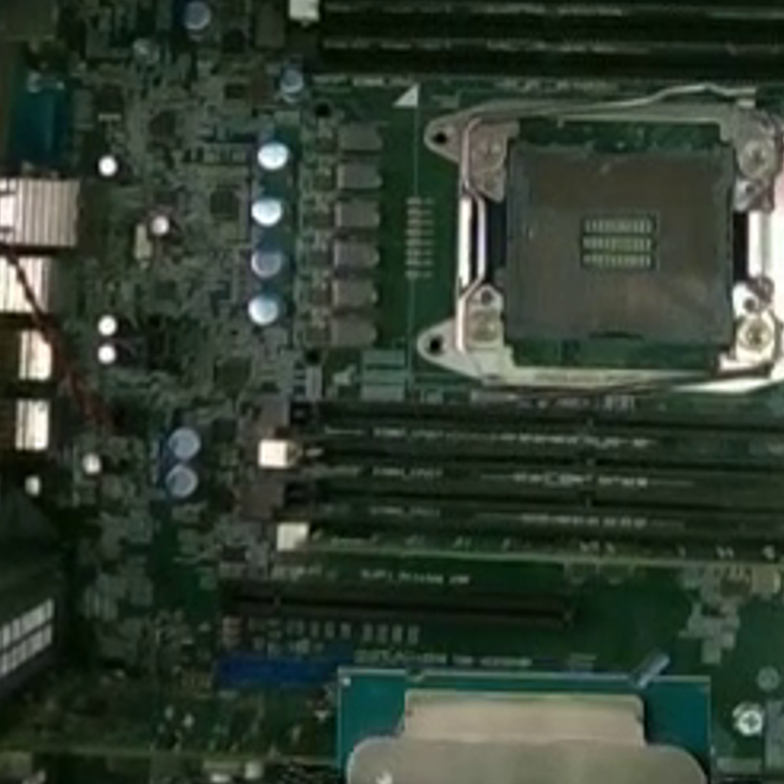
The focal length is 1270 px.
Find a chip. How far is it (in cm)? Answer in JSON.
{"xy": [619, 240], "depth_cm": 33.0}
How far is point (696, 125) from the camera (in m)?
0.331
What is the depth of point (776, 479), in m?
0.319
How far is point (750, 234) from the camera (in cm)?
32.2
